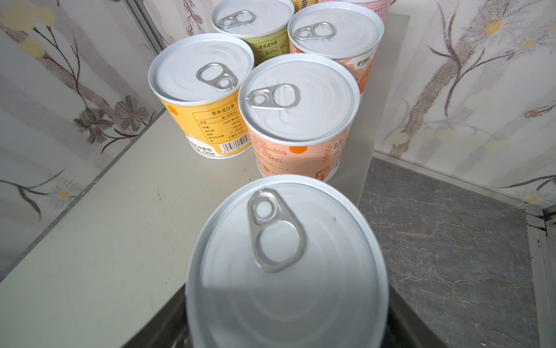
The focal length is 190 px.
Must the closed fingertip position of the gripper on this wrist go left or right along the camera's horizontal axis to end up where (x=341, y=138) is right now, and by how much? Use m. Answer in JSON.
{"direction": "right", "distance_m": 0.035}

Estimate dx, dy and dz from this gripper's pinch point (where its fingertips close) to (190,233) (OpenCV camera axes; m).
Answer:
(-0.070, -0.004, 0.052)

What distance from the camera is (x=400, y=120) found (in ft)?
1.662

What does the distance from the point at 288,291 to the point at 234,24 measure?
19.2 centimetres

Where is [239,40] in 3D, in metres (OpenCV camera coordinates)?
(-0.036, -0.093, 0.154)

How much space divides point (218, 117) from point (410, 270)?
0.500 metres

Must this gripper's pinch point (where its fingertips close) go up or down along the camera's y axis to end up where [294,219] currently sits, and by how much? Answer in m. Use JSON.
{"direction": "up", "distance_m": 0.029}

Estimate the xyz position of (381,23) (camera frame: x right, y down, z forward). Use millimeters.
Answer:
(75, -105, 153)

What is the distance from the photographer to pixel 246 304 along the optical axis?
0.230 feet

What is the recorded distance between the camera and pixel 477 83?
379 mm

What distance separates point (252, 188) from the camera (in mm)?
92

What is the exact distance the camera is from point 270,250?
0.079 metres

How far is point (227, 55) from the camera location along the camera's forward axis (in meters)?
0.149

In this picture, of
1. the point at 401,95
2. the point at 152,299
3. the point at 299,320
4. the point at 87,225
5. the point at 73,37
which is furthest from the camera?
the point at 73,37

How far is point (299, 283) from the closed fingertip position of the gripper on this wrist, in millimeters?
25

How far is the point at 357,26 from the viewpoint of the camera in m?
0.157

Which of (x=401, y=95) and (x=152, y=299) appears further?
(x=401, y=95)

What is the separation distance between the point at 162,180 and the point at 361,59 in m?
0.185

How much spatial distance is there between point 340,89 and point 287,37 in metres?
0.083

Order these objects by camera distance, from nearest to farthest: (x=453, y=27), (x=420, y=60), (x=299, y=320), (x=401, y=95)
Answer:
(x=299, y=320), (x=453, y=27), (x=420, y=60), (x=401, y=95)

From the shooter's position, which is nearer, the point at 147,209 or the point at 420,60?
the point at 147,209

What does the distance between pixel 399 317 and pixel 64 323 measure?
0.624ft

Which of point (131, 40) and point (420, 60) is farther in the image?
point (131, 40)

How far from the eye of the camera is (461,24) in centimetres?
32.8

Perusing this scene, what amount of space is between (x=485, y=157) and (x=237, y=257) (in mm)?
651

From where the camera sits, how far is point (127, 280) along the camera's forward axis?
133 millimetres

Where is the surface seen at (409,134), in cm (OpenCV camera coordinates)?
(33.1, -8.1, 52.3)
